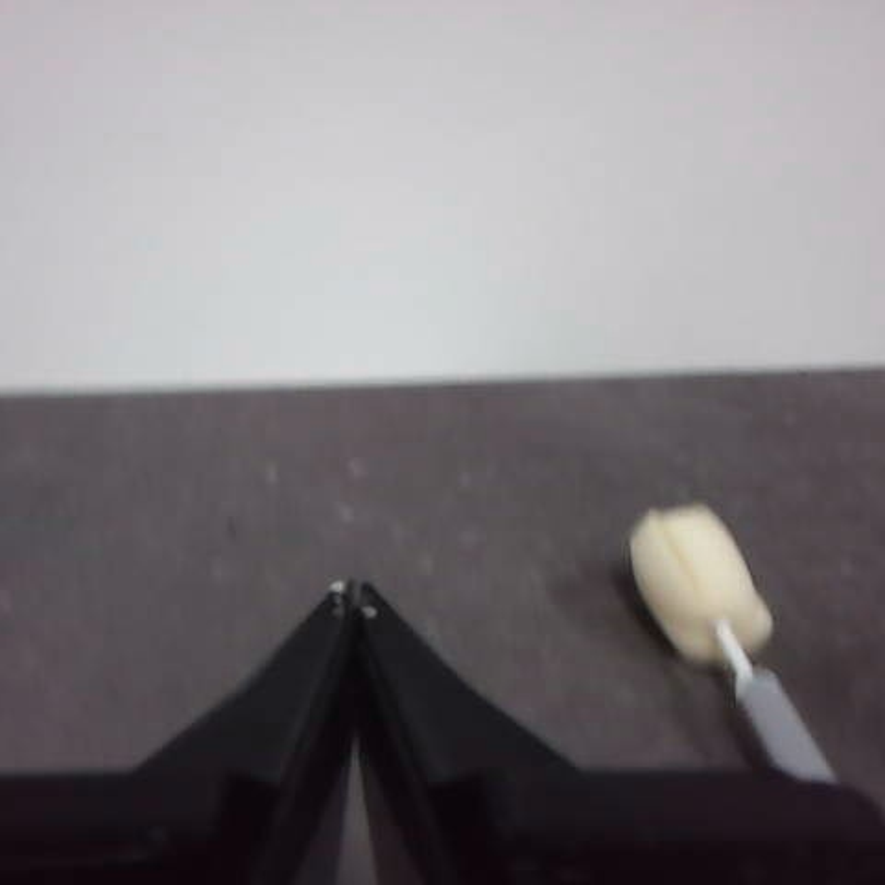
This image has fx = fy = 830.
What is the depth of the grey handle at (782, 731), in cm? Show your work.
Physical span ≈ 1.9 cm
Edge pixels: (762, 744), (801, 720)
Span in the image = sqrt((801 - 762)^2 + (744 - 720)^2) = 46 px
Depth = focal length * physical span / span in the image = 830 * 1.9 / 46 = 34.3 cm
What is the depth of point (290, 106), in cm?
69.8
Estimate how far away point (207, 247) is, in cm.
73.6
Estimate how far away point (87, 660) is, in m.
0.42
